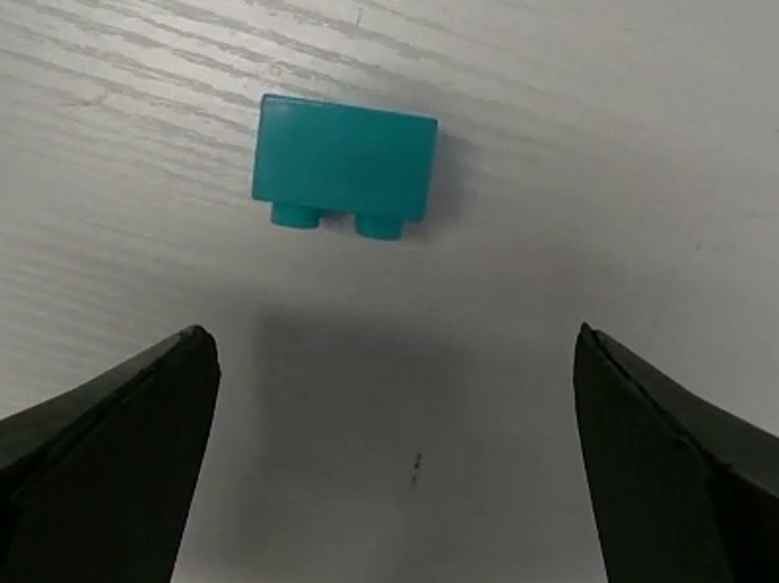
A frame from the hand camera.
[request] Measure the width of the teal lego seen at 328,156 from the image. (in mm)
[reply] 20 millimeters
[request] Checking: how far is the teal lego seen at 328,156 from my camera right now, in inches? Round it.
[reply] 6 inches
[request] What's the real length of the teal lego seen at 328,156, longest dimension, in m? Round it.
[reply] 0.03 meters
